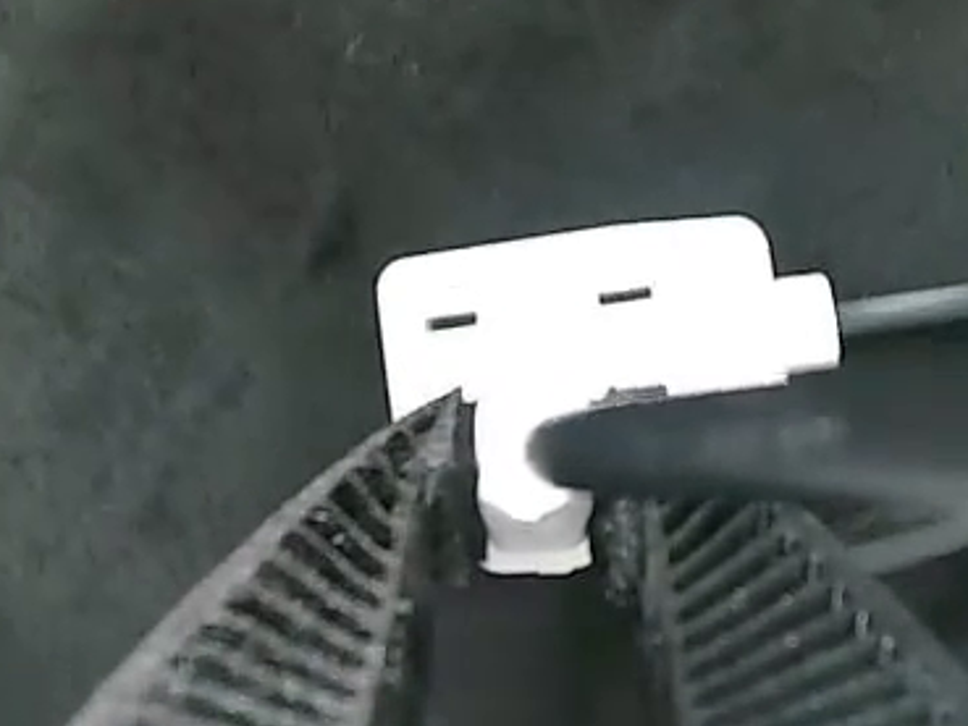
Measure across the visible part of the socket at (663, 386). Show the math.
True size ≈ 4.2 cm
Endpoints: (476, 417), (838, 359)
Size in the image = √((838 − 476)² + (417 − 359)²) = 367 px
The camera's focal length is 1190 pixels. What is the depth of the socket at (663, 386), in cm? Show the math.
Depth = focal length × true size ÷ size in the image = 1190 × 4.2 ÷ 367 = 13.6 cm
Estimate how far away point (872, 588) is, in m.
0.098
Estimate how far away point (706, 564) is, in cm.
10.5
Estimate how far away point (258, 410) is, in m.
0.167
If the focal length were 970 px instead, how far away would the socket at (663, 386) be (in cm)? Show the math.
Depth = focal length × true size ÷ size in the image = 970 × 4.2 ÷ 367 = 11.1 cm
